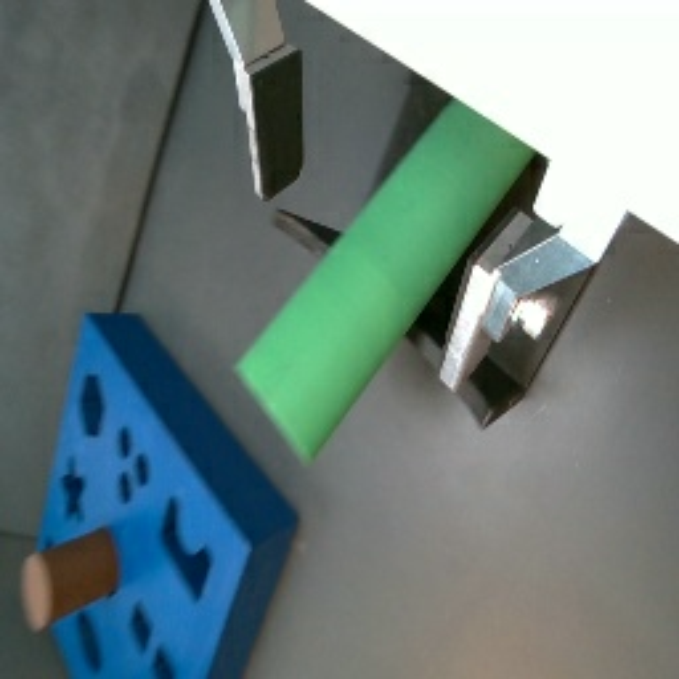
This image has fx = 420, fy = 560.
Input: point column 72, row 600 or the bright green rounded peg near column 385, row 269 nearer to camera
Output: the bright green rounded peg near column 385, row 269
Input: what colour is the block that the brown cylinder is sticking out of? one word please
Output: blue
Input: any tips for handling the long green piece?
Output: grip it firmly across its narrow sides so it doesn't twist or slip.
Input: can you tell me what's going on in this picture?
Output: a long green piece sits by some metal gripper parts above a grey surface, with a blue block full of shaped holes and a brown cylinder in it off to the lower left.
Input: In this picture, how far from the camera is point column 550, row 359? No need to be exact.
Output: approx. 20 centimeters
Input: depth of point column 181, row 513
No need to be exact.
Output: approx. 28 centimeters
